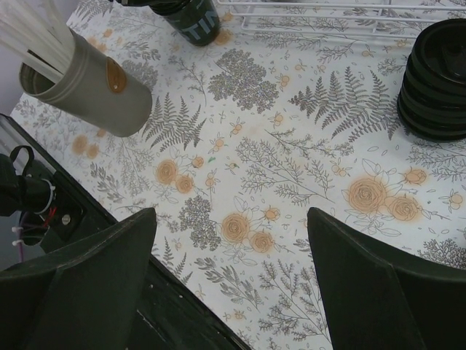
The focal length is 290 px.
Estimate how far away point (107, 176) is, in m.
0.500
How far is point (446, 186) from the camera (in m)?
0.310
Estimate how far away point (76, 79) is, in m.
0.366
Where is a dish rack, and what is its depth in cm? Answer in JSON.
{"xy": [333, 18], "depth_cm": 40.2}
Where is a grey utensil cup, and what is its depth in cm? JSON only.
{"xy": [95, 91], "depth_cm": 39.6}
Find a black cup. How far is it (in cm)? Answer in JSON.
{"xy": [194, 18], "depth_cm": 41.3}
